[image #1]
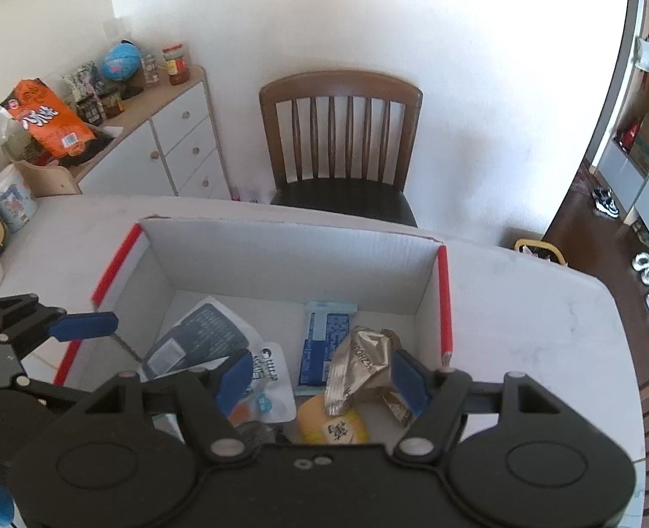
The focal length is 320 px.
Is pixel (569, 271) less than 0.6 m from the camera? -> Yes.
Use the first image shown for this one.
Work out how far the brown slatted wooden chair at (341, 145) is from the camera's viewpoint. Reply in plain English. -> The depth is 0.958 m.
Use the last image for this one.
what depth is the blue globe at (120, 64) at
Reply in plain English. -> Estimated at 0.729 m.
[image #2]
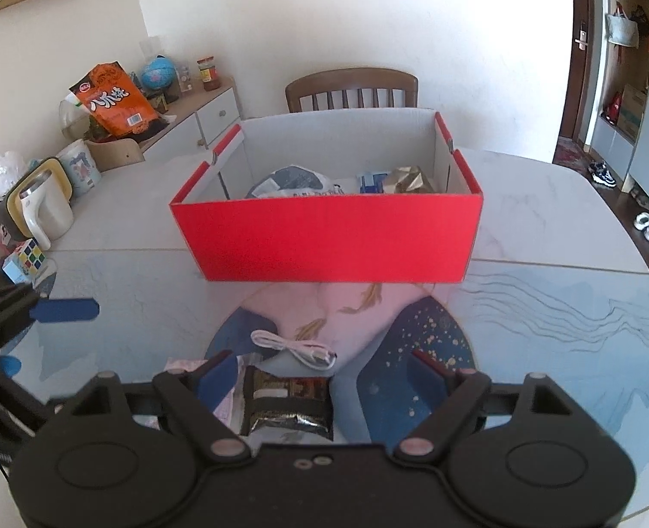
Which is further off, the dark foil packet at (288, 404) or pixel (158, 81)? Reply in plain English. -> Pixel (158, 81) is farther.
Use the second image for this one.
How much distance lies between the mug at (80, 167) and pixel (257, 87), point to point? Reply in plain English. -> I'd say 0.755 m.
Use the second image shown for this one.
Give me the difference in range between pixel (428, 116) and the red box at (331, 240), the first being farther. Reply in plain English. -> Approximately 0.094 m.
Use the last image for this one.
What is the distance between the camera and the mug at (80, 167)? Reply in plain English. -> Roughly 0.594 m from the viewpoint.
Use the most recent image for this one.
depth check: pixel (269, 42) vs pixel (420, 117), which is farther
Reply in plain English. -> Pixel (269, 42) is farther.
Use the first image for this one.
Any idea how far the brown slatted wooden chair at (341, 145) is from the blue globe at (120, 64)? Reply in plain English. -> That's roughly 0.797 m.
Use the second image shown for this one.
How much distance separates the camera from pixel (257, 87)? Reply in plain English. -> Its depth is about 1.099 m.
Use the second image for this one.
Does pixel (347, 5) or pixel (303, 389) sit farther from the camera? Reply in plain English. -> Looks like pixel (347, 5).
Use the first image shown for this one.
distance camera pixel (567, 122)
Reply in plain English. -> Roughly 0.717 m.
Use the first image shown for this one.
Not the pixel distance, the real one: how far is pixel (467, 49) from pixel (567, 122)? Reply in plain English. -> Approximately 0.395 m.
